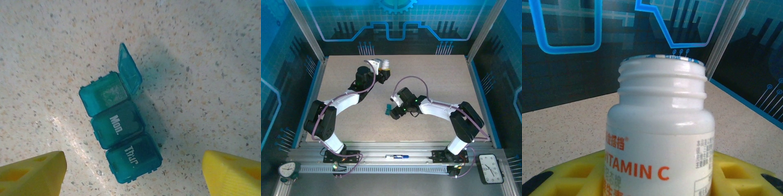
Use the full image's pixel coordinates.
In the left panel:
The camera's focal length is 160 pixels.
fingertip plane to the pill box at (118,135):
3 cm
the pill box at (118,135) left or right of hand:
Left
